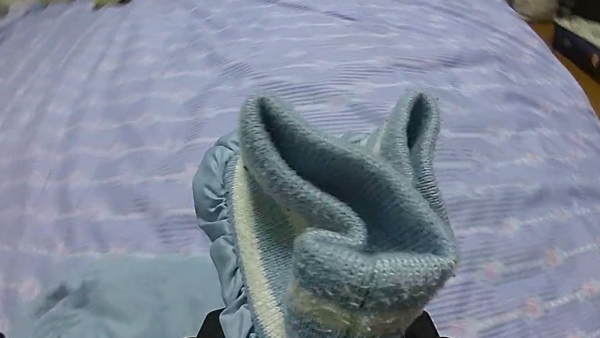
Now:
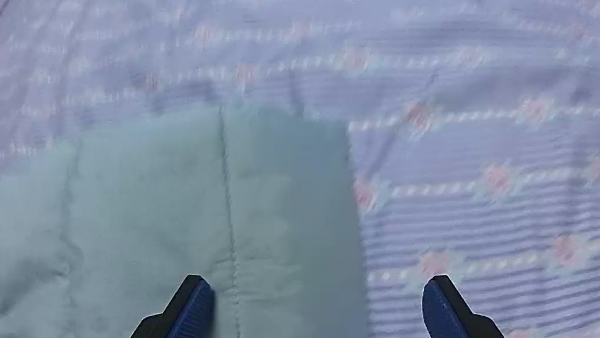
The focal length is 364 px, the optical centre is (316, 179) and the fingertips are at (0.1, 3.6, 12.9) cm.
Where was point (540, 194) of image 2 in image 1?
[444, 294]
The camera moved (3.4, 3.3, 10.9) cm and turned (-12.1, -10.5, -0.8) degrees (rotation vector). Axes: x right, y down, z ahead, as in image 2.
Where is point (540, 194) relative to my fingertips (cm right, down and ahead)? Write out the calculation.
In image 1: (444, 294)
Lens distortion: too large to triangulate
Estimated depth ≈ 19.0 cm
Right of the camera ≈ 13.6 cm
Down from the camera ≈ 0.9 cm
From the fingertips = (right, down, depth) - fingertips = (13.6, 0.9, 19.0) - (0.1, 3.6, 12.9) = (13.5, -2.7, 6.1) cm
If I closed now, would that point be between the fingertips? no
